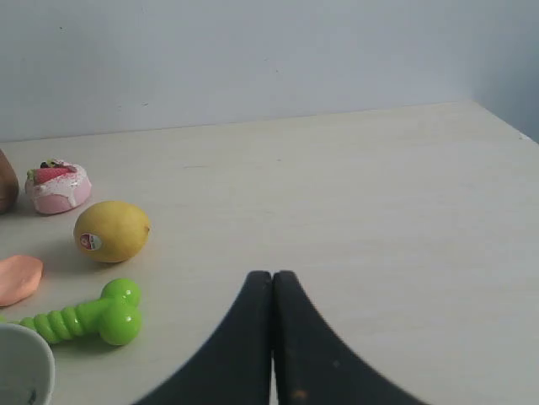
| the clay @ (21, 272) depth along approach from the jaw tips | 9.6 inches |
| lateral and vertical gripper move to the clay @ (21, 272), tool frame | left 9.1 inches / down 5.5 inches |
